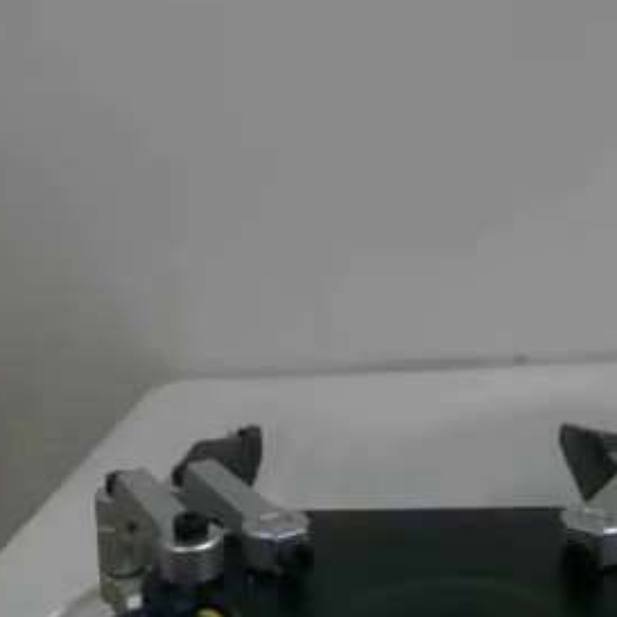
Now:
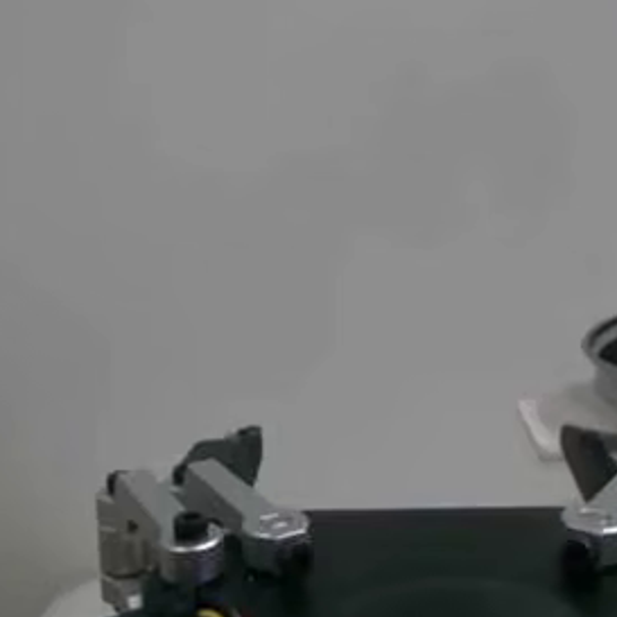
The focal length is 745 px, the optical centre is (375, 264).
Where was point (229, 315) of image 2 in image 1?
[324, 130]
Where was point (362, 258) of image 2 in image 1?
[466, 78]
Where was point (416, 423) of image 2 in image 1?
[508, 255]
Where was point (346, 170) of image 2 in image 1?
out of view
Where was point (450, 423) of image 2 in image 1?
[543, 258]
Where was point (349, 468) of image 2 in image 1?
[435, 295]
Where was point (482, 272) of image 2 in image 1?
[593, 101]
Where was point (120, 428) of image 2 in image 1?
[213, 238]
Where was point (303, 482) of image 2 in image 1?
[389, 304]
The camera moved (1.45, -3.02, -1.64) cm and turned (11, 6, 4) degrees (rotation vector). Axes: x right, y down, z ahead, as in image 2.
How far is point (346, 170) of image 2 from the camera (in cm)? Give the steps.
Match in image 1: out of view, so can't triangulate
Depth by eye: about 65.5 cm
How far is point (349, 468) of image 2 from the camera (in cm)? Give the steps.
Match in image 1: (435, 295)
Lens distortion: small
Without the rotation = (435, 295) rotated by (-11, -6, -4) degrees = (364, 439)
Disparity in y = 439 - 468 = -29 px
Pixels from centre = 439 - 264 = 175 px
Depth = (focal length * move down - pixels from centre * move ahead) / disparity = (745 * (-3.02) - 175 * (-1.64)) / (-29) = (-2249.9 - (-287)) / (-29) = -1962.9 / (-29) = 67.7 cm
